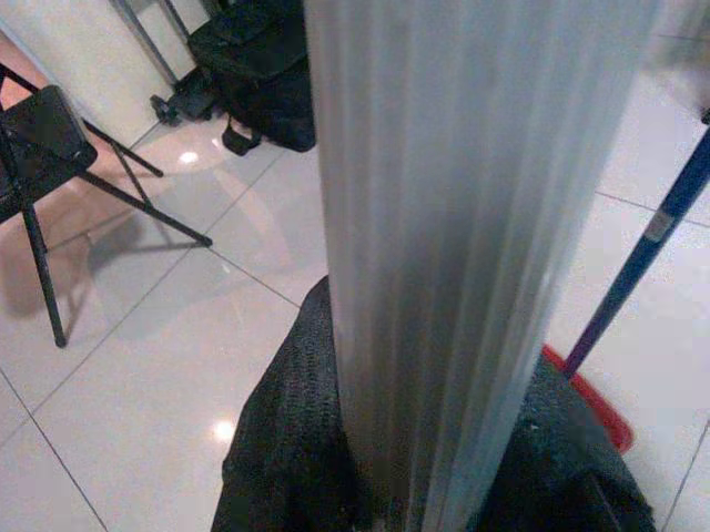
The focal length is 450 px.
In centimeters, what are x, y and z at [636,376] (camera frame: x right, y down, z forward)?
(47.9, 19.4, 75.5)

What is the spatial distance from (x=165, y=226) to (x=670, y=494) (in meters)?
1.24

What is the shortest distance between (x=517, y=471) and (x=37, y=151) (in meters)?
1.02

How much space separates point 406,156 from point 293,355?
1.32 inches

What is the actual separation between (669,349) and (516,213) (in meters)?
0.90

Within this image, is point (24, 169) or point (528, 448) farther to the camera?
point (24, 169)

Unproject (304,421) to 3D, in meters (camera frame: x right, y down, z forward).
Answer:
(-0.006, 0.020, 0.058)

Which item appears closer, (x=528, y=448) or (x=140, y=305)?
(x=528, y=448)

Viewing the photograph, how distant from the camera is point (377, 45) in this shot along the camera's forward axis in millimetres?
45

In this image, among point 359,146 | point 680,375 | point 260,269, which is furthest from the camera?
point 260,269

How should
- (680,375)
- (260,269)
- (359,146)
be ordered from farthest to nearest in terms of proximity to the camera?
(260,269) > (680,375) > (359,146)

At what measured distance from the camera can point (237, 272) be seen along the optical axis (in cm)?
108.8

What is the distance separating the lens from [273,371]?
0.07 m

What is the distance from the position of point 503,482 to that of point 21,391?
1328 mm

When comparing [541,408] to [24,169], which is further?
[24,169]

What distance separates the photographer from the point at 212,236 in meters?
1.17

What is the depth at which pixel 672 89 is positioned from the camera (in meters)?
1.02

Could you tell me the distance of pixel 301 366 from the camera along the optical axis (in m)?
0.06

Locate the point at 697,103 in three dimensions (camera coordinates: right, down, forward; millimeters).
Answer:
(753, -347, 977)

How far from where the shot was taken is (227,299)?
41.39 inches

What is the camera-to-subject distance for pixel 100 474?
0.91 metres

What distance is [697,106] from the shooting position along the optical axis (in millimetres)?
974

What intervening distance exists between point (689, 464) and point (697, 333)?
21.9 centimetres
